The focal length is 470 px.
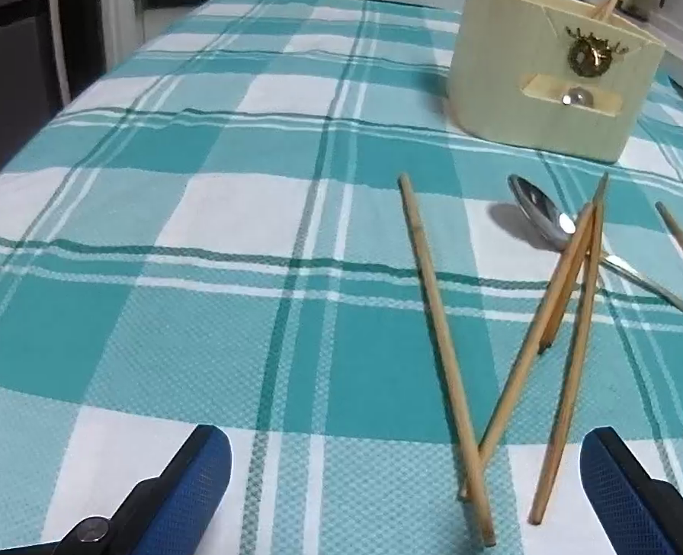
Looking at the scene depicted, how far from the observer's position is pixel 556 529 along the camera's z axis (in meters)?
0.141

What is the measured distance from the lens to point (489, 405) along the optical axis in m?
0.184

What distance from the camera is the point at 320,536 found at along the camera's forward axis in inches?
5.56

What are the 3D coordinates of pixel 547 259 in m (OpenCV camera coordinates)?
(0.120, -0.011, 0.256)

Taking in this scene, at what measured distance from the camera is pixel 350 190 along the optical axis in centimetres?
29.0

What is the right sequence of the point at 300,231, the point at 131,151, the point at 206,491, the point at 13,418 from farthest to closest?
the point at 131,151 > the point at 300,231 > the point at 13,418 > the point at 206,491

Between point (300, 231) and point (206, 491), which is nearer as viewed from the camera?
point (206, 491)

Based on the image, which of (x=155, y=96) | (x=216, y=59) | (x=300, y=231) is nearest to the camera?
(x=300, y=231)

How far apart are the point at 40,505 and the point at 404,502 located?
138 mm

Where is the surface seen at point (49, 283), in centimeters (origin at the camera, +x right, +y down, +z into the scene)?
(-15.7, 0.1, 21.7)

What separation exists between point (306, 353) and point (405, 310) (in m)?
0.053

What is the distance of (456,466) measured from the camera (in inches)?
6.42

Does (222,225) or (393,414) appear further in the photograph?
(222,225)

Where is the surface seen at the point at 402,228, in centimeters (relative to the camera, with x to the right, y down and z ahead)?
(3.4, -2.8, 26.6)

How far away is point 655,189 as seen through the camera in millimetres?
344

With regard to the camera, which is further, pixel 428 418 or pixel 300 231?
pixel 300 231

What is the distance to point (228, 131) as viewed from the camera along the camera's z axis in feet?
1.107

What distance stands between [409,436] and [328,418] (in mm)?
32

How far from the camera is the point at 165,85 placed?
40.2 centimetres

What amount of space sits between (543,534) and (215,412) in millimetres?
133

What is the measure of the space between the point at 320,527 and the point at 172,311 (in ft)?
0.389

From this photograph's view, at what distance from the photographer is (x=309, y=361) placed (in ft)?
0.642

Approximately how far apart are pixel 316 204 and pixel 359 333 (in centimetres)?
9.9
